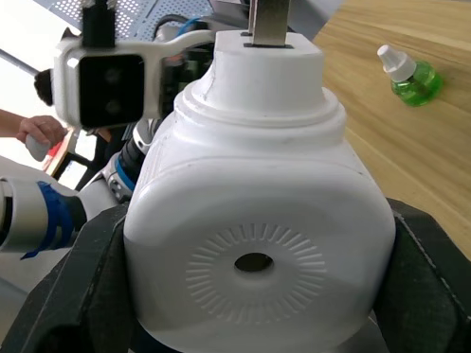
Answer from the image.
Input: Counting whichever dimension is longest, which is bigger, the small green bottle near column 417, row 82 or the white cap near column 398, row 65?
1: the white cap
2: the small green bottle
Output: 2
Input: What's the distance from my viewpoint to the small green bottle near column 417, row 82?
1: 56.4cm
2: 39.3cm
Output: 2
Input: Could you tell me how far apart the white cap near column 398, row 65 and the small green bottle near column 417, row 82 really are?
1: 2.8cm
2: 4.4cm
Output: 1
